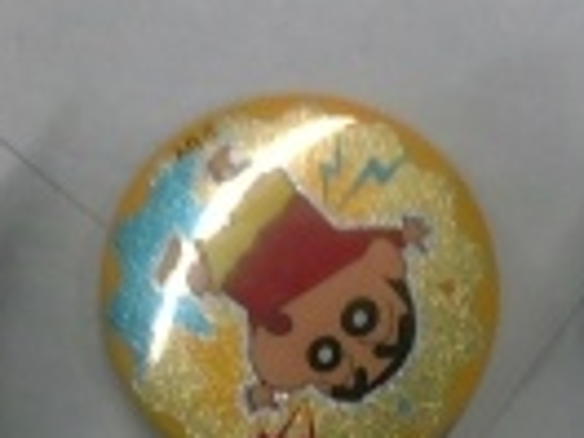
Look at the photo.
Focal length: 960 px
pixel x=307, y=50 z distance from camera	11 cm.
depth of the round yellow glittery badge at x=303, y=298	10 cm.
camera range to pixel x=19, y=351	11 cm.
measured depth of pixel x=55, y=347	11 cm.
